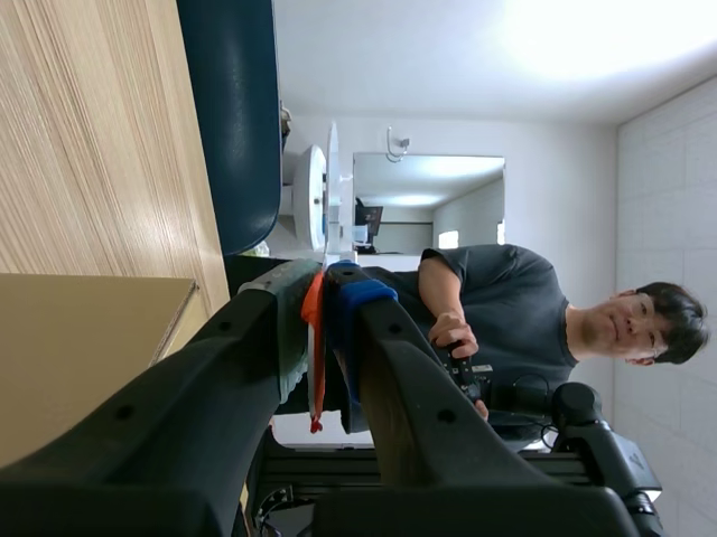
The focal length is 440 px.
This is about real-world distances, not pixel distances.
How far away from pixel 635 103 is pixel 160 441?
2829 mm

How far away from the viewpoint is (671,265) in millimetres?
2209

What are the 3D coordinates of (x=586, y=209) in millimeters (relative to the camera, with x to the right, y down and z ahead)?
(1335, -339, 2633)

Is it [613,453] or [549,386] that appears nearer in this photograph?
[613,453]

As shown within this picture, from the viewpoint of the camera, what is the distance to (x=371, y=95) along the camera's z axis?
2297 millimetres

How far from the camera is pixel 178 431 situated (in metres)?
0.06

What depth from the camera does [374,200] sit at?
3.08m

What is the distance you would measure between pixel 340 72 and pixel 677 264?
1916mm

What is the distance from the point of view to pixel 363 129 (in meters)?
2.59

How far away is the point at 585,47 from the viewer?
69.92 inches

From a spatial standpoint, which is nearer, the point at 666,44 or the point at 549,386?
the point at 549,386

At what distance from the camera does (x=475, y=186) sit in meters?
2.92

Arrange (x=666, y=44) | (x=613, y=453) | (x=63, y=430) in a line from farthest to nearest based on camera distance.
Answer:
1. (x=666, y=44)
2. (x=613, y=453)
3. (x=63, y=430)

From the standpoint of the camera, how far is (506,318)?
3.449ft

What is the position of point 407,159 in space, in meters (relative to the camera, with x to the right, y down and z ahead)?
(0.250, -0.635, 2.618)

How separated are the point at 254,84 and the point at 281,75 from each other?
1732 mm

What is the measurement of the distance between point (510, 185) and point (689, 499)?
6.036 ft

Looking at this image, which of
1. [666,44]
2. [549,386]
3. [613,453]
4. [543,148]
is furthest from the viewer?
[543,148]

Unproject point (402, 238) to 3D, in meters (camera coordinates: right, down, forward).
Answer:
(0.269, -0.194, 3.164)

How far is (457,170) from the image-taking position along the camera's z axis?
273.5 centimetres

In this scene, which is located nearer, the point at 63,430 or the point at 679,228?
the point at 63,430

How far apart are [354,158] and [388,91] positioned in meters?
0.49

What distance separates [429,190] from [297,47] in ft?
4.67
